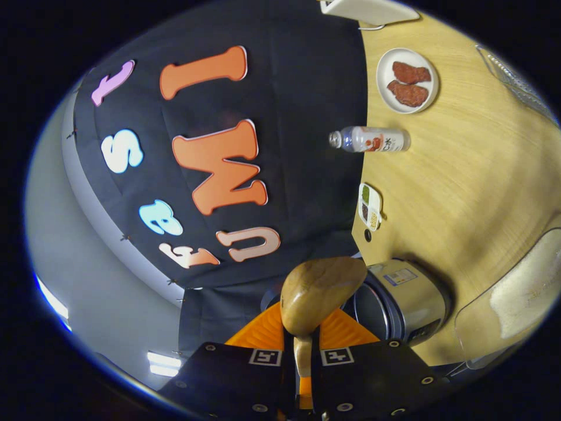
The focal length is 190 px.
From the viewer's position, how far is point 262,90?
18.27 inches

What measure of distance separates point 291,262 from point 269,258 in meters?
0.123

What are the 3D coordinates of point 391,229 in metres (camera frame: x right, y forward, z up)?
(0.350, 0.517, -0.067)

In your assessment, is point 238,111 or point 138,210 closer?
point 238,111

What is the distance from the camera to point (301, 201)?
76.1 cm

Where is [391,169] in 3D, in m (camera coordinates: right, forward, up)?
(0.311, 0.452, 0.135)

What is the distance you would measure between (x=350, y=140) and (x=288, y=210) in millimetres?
485

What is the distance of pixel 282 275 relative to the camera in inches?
41.11

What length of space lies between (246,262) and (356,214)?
2.074 feet

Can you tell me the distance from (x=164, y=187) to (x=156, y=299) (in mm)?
1777

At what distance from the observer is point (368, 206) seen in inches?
24.82

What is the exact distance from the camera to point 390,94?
1.010 feet

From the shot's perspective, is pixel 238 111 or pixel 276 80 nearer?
pixel 276 80

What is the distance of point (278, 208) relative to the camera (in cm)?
77.5

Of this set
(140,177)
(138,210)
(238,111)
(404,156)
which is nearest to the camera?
(404,156)

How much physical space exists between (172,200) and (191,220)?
0.459 ft

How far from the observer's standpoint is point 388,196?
1.659ft

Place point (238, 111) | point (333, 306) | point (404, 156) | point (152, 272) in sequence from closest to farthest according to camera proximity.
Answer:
point (333, 306)
point (404, 156)
point (238, 111)
point (152, 272)

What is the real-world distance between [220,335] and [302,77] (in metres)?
1.530

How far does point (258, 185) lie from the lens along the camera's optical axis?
0.695 meters

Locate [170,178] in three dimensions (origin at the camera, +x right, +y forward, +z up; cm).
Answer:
(-43.4, 64.2, 14.2)

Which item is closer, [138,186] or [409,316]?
[409,316]

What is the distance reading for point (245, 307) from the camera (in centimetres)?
104.7
